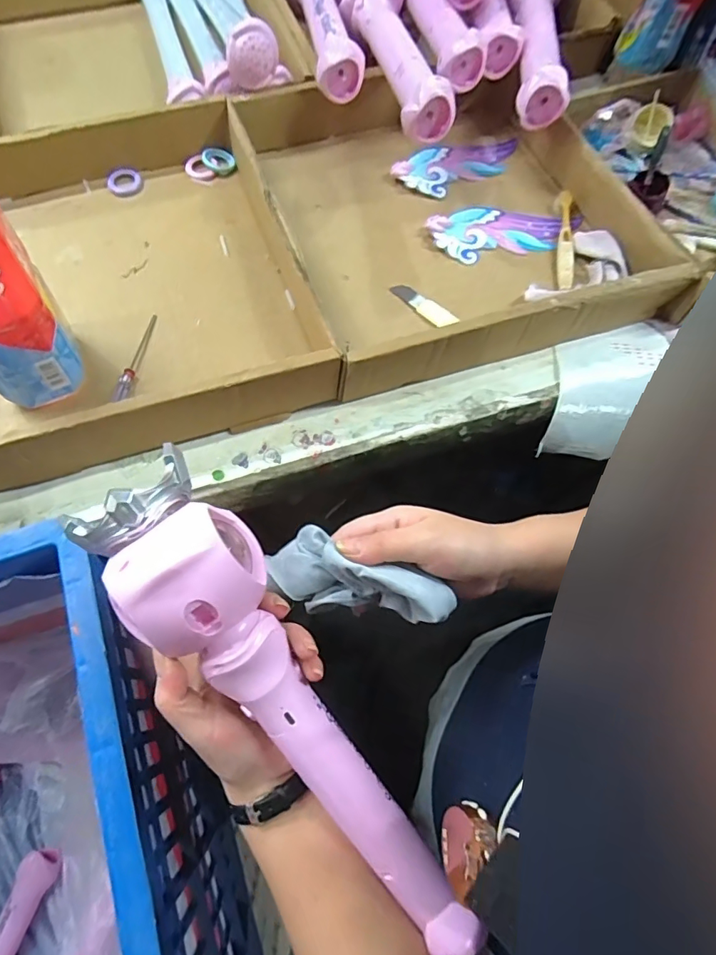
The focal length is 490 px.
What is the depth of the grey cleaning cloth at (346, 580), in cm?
32.2
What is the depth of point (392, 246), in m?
0.47
